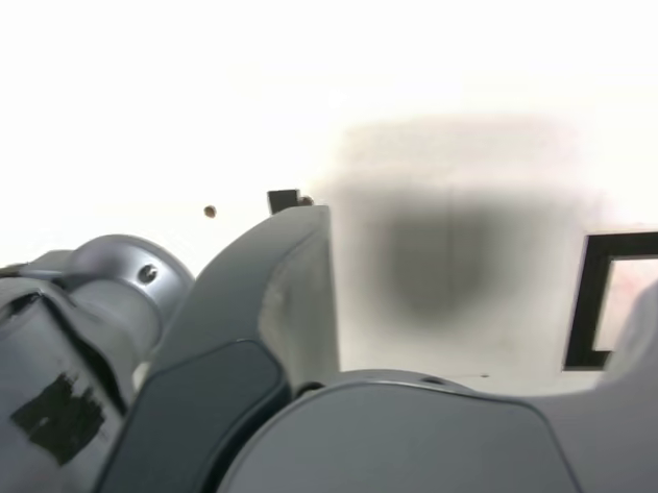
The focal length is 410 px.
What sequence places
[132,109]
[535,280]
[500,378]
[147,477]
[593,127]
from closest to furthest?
[147,477]
[593,127]
[132,109]
[535,280]
[500,378]

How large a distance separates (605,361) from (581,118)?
0.172m

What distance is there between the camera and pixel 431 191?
0.242 m

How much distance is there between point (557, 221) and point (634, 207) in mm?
41

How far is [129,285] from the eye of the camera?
10.49 inches

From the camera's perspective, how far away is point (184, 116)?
23.8cm

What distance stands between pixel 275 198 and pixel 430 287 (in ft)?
0.382

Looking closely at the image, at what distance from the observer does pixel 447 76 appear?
21.4 centimetres

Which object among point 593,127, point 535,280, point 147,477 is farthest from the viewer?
point 535,280

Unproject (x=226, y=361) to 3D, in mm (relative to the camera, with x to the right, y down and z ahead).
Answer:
(-18, 20, 70)

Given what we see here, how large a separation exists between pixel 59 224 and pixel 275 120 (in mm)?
174

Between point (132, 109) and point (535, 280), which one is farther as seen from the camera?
point (535, 280)

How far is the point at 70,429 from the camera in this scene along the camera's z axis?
197 mm

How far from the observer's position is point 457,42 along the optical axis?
0.679 feet

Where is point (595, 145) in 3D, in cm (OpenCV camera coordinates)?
(14.5, -5.5, 22.1)

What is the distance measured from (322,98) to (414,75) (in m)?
0.051

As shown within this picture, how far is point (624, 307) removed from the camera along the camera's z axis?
0.262 metres

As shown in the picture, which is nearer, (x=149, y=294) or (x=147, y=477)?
(x=147, y=477)

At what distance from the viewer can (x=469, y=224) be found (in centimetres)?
24.9

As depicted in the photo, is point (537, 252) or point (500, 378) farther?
point (500, 378)

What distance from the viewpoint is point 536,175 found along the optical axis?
23.2cm

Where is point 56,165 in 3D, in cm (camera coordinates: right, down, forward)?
(-17.7, -5.3, 26.1)

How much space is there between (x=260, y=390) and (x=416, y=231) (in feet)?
0.666
